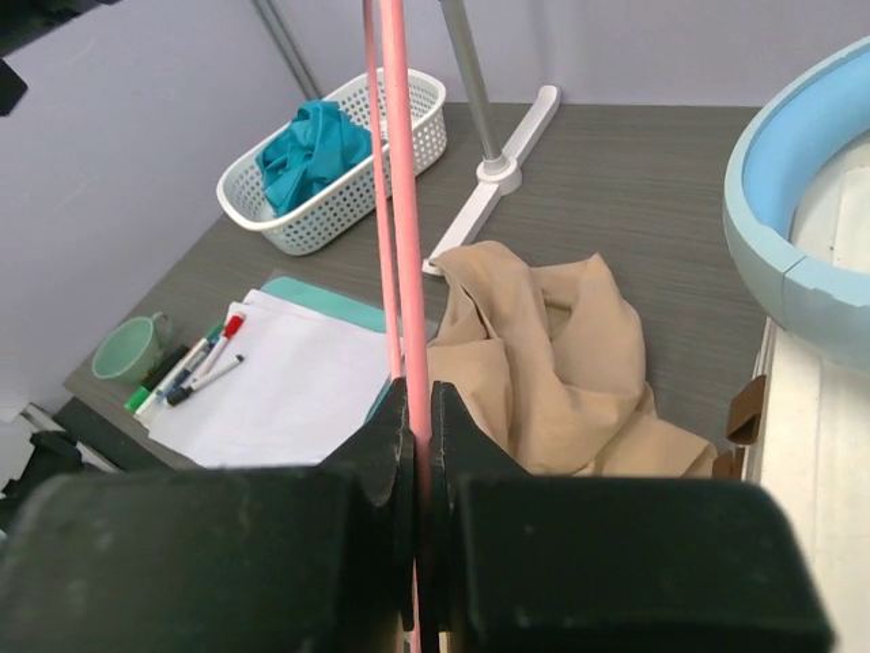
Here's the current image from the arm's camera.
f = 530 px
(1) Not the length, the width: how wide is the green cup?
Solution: 11.2 centimetres
